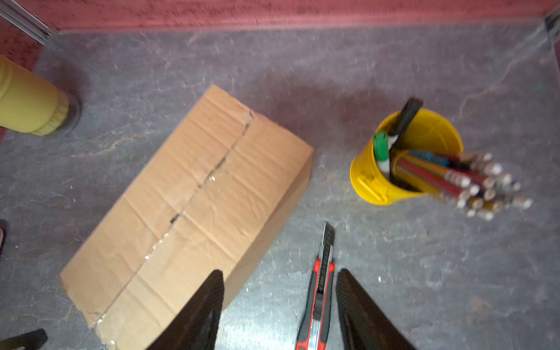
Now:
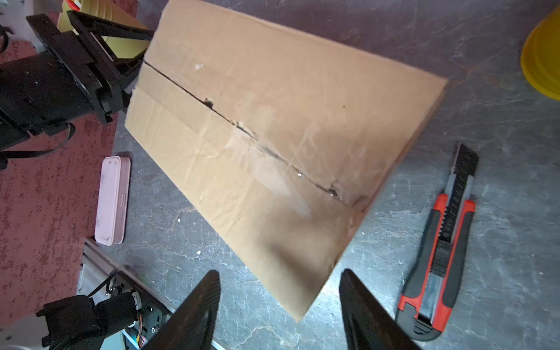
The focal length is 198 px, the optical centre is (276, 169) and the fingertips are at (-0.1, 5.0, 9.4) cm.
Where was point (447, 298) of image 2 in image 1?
[323, 336]
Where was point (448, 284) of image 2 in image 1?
[323, 325]
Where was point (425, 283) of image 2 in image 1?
[310, 327]
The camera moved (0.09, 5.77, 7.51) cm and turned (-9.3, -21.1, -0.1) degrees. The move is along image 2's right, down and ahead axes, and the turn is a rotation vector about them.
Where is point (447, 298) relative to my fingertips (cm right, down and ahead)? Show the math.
In image 1: (323, 336)
Lens distortion: small
Corrected for the turn = (323, 336) rotated by (9.3, 21.1, 0.1) degrees = (399, 308)
Disparity in x = 399 − 447 = -48 px
Pixels from centre = 399 − 276 = 123 px
Depth = (focal length × move right − pixels from centre × move ahead) ÷ disparity = (198 × 0.09 − 123 × 7.51) ÷ (-48) = (17.82 − 923.73) ÷ (-48) = -905.91 ÷ (-48) = 18.9 cm
Right of the camera ≈ 16.4 cm
Down from the camera ≈ 11.5 cm
From the fingertips = (right, down, depth) − fingertips = (16.4, 11.5, 18.9) − (-0.1, 5.0, 9.4) = (16.5, 6.5, 9.5) cm
Between the fingers? no
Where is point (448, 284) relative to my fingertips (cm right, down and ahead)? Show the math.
In image 1: (323, 325)
Lens distortion: small
Corrected for the turn = (323, 325) rotated by (9.3, 21.1, 0.1) degrees = (400, 298)
Disparity in x = 400 − 448 = -48 px
Pixels from centre = 400 − 276 = 124 px
Depth = (focal length × move right − pixels from centre × move ahead) ÷ disparity = (198 × 0.09 − 124 × 7.51) ÷ (-48) = (17.82 − 931.24) ÷ (-48) = -913.42 ÷ (-48) = 19.0 cm
Right of the camera ≈ 16.6 cm
Down from the camera ≈ 10.4 cm
From the fingertips = (right, down, depth) − fingertips = (16.6, 10.4, 19.0) − (-0.1, 5.0, 9.4) = (16.7, 5.4, 9.6) cm
Between the fingers? no
